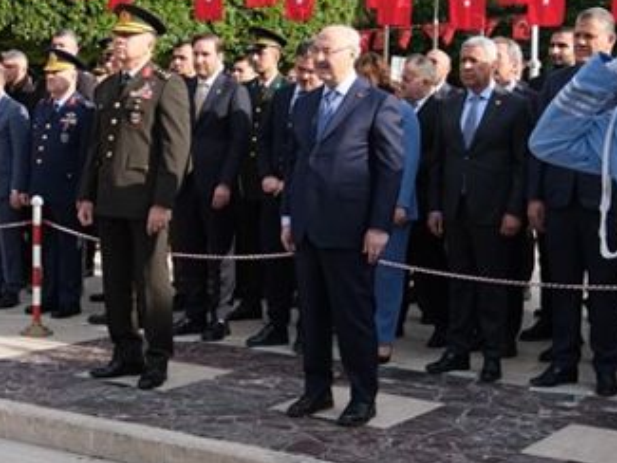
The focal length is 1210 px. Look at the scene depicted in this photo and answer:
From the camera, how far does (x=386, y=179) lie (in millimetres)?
6665

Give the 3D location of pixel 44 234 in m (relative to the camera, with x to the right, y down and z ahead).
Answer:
(-2.46, 0.03, 11.14)

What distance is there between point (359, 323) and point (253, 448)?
3.31 ft

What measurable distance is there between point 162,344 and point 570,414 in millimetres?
2454

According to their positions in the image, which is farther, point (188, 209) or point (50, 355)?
point (188, 209)

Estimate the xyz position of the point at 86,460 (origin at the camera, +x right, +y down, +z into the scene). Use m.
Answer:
(-1.17, 1.20, 6.30)

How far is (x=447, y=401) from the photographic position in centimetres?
732

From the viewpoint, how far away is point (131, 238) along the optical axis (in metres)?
7.73

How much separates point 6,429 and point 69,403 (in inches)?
17.3

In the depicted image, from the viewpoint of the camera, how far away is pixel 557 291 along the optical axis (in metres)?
7.87

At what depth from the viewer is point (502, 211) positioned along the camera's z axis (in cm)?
832

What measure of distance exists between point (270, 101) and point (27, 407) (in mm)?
3970

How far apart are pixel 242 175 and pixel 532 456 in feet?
15.0

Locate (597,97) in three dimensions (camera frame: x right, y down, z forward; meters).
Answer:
(0.88, -0.41, 3.83)

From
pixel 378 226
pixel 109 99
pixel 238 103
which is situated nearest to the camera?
pixel 378 226

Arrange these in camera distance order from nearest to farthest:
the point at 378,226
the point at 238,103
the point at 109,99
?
the point at 378,226
the point at 109,99
the point at 238,103

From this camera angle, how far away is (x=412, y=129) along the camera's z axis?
8.71 meters

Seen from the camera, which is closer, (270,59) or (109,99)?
(109,99)

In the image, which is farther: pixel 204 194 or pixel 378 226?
pixel 204 194

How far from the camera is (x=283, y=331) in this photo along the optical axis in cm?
926

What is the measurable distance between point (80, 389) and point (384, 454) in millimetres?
2225

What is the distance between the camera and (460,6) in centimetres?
2004

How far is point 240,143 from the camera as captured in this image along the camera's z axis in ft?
31.4
